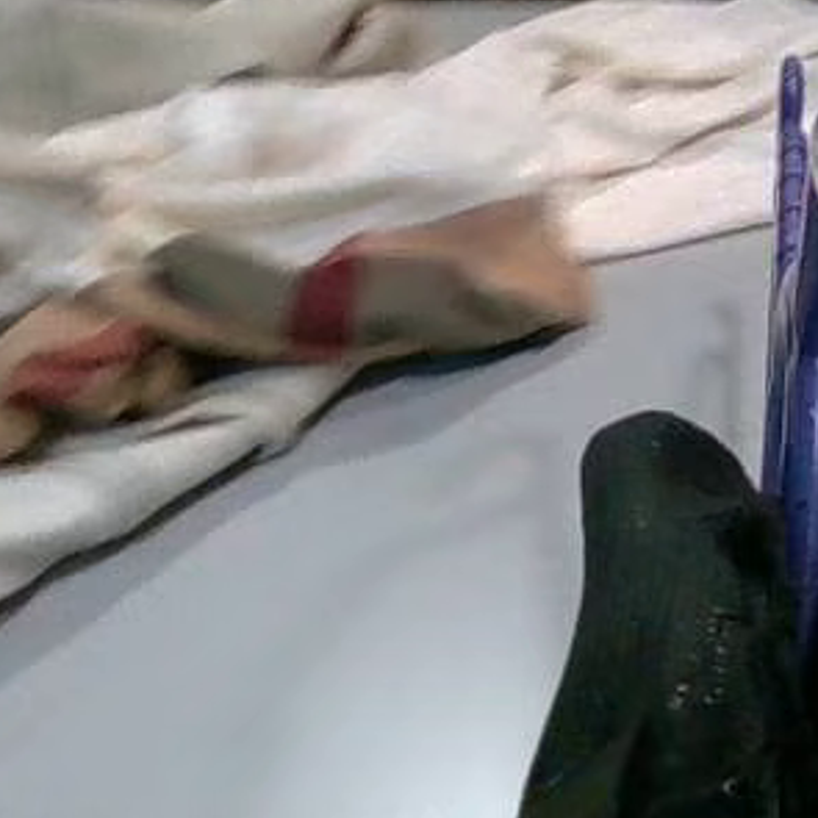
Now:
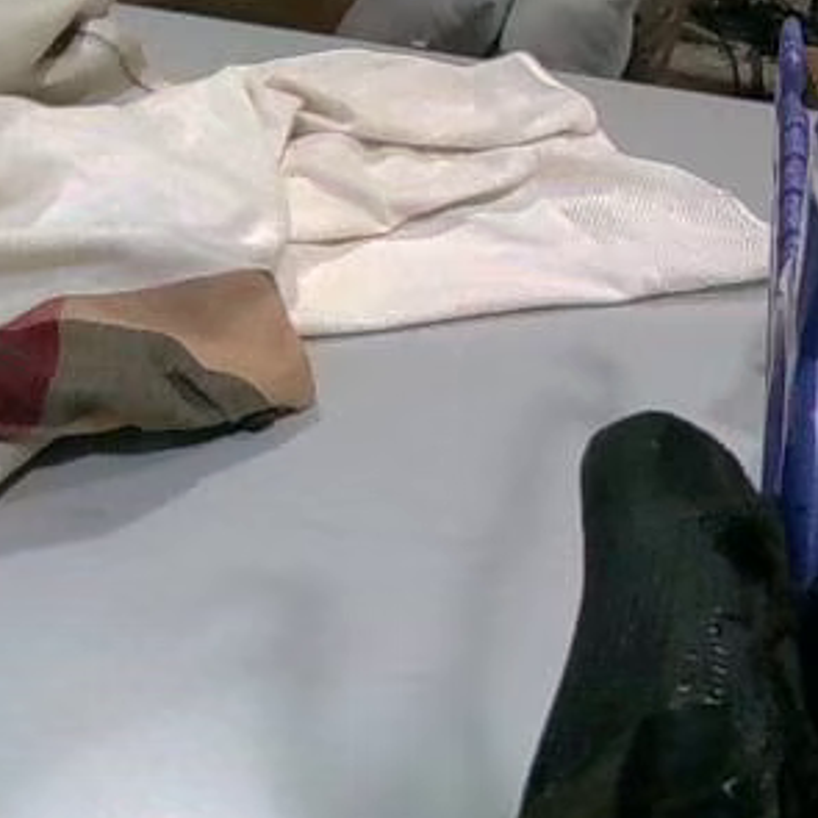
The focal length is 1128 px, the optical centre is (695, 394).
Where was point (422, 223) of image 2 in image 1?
[686, 150]
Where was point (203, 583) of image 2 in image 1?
[505, 482]
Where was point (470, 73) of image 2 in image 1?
[720, 10]
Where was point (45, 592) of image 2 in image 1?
[368, 495]
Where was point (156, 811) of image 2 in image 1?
[476, 678]
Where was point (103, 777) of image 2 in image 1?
[428, 650]
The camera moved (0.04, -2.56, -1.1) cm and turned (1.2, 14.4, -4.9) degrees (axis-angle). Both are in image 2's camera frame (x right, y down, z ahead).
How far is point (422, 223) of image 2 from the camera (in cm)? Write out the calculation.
Same point in image 1: (686, 150)
Lens distortion: small
Corrected for the turn = (686, 150) rotated by (-1.2, -14.4, 4.9) degrees = (418, 155)
Parallax in y = 155 - 223 = -68 px
Pixels from centre = 155 - 394 = -239 px
Depth = (focal length * move down - pixels from centre * move ahead) / parallax = (1128 * (-2.56) - (-239) * (-1.1)) / (-68) = (-2887.68 - 262.9) / (-68) = -3150.58 / (-68) = 46.3 cm
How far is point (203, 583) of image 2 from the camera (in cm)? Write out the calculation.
Same point in image 1: (505, 482)
Lens distortion: small
Corrected for the turn = (505, 482) rotated by (-1.2, -14.4, 4.9) degrees = (185, 483)
Parallax in y = 483 - 583 = -100 px
Pixels from centre = 483 - 394 = 89 px
Depth = (focal length * move down - pixels from centre * move ahead) / parallax = (1128 * (-2.56) - 89 * (-1.1)) / (-100) = (-2887.68 - (-97.9)) / (-100) = -2789.78 / (-100) = 27.9 cm
